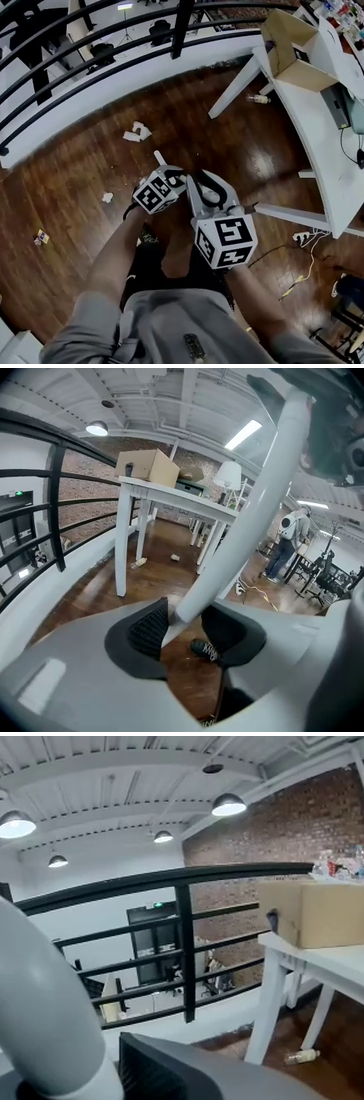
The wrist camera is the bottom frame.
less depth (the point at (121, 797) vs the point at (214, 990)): point at (121, 797)
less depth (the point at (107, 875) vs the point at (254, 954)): point at (254, 954)
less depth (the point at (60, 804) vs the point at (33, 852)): point at (60, 804)
